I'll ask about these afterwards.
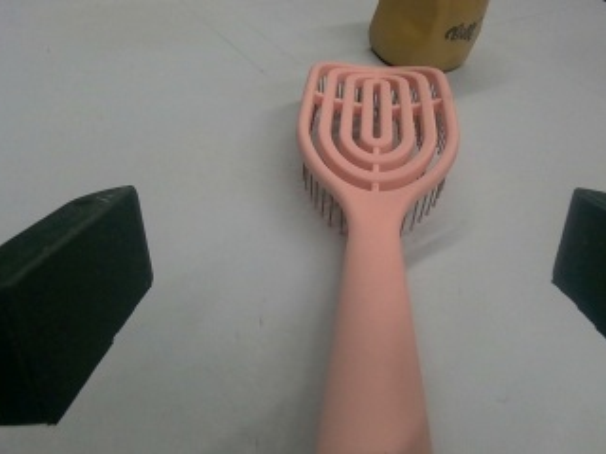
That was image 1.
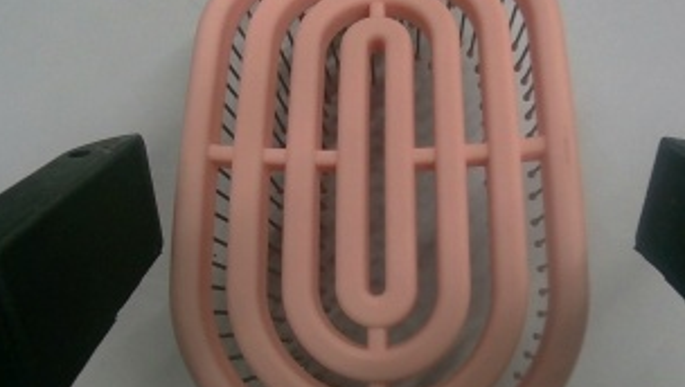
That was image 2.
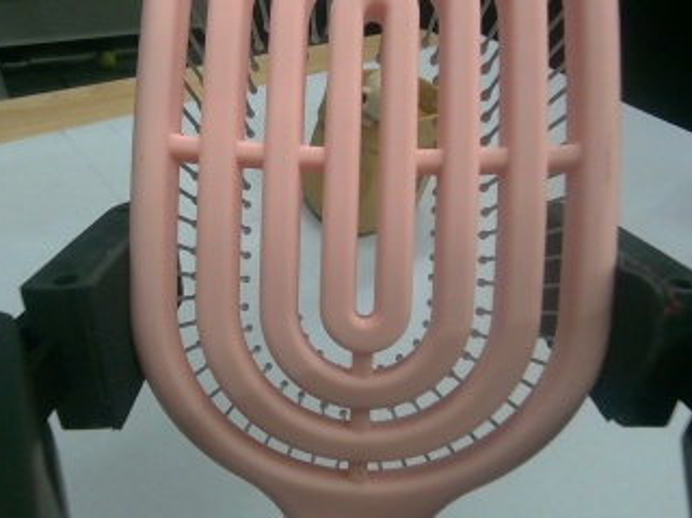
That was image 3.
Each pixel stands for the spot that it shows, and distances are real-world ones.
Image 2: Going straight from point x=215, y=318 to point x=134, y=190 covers 0.027 m.
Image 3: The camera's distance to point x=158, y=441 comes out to 0.185 m.
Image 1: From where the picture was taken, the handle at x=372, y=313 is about 0.124 m away.
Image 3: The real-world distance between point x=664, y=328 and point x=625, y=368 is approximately 0.009 m.
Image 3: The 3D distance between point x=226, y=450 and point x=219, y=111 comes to 0.052 m.
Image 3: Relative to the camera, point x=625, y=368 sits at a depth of 0.069 m.
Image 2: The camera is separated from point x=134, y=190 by 0.086 m.
